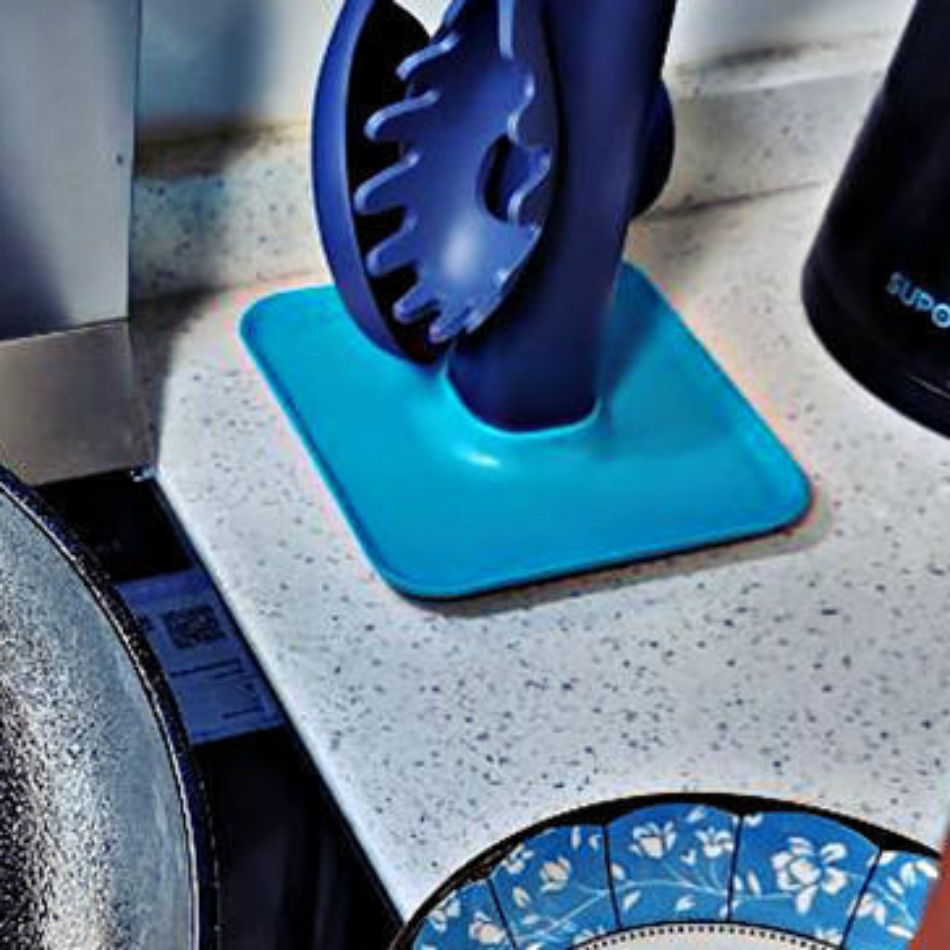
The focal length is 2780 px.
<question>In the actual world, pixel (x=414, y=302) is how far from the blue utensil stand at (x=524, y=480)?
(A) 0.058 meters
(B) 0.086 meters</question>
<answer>(A)</answer>
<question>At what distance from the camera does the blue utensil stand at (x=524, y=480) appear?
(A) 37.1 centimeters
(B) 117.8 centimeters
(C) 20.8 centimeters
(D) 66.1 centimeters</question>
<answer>(D)</answer>
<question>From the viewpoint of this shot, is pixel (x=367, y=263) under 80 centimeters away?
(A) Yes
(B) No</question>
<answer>(A)</answer>
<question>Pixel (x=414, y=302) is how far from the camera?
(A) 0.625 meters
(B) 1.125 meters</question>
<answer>(A)</answer>
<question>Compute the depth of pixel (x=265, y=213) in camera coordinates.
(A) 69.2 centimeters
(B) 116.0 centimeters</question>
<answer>(A)</answer>
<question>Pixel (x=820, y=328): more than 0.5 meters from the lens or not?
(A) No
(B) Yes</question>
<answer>(B)</answer>
